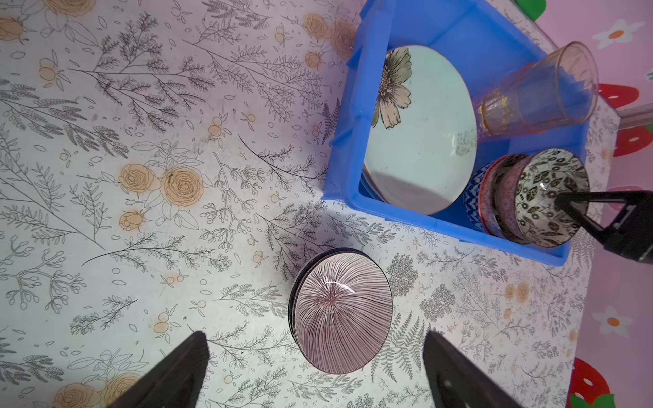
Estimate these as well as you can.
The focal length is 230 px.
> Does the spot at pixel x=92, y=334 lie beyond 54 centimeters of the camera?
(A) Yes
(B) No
B
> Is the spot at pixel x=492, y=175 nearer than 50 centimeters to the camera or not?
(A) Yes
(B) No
A
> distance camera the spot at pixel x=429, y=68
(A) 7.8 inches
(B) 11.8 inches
B
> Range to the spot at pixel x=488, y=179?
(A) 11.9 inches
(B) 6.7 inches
A
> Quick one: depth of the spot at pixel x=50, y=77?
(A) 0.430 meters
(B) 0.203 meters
B
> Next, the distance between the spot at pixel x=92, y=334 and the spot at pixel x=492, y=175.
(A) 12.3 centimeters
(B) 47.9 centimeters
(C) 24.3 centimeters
B
